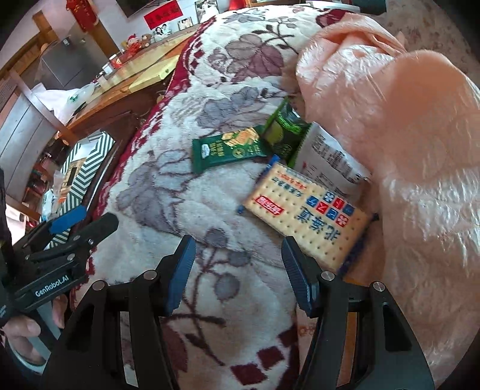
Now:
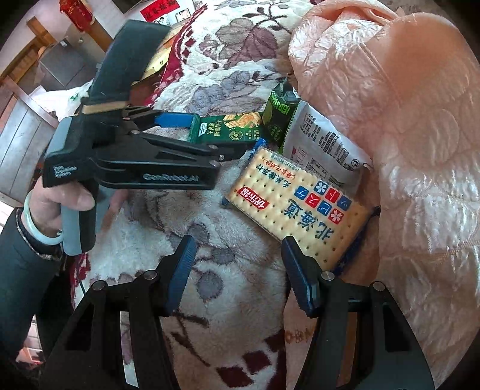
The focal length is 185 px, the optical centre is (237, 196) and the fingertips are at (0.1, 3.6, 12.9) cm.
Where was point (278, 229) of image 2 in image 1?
[292, 232]
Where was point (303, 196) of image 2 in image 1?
[314, 204]
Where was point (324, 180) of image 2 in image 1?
[331, 191]
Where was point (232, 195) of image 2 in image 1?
[249, 203]
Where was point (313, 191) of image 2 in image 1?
[322, 200]
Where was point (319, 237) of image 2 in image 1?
[328, 238]
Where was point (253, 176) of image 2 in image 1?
[269, 187]
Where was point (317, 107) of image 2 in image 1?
[326, 128]
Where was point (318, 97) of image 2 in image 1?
[328, 119]
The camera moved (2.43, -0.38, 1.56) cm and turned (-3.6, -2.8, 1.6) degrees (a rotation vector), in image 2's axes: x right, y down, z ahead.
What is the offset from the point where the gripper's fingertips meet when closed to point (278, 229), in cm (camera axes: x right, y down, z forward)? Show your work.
In image 1: (292, 232)
Lens distortion: too large to triangulate
Depth by eye ~ 12.8 cm
Right of the camera = (x - centre x) * depth / focal length = (278 - 237) * 12.8 / 185 = 2.8 cm
Down from the camera = (y - centre y) * depth / focal length = (229 - 196) * 12.8 / 185 = 2.3 cm
From the fingertips = (right, down, depth) - fingertips = (2.8, 2.3, 12.8) - (0.1, 3.6, 12.9) = (2.7, -1.3, -0.1) cm
Between the fingers? maybe
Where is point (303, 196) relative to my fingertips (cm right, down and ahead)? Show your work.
In image 1: (314, 204)
Lens distortion: too large to triangulate
Depth by eye ~ 12.6 cm
Right of the camera ~ 4.7 cm
Down from the camera ~ 0.0 cm
From the fingertips = (right, down, depth) - fingertips = (4.7, 0.0, 12.6) - (0.1, 3.6, 12.9) = (4.6, -3.6, -0.3) cm
Between the fingers? no
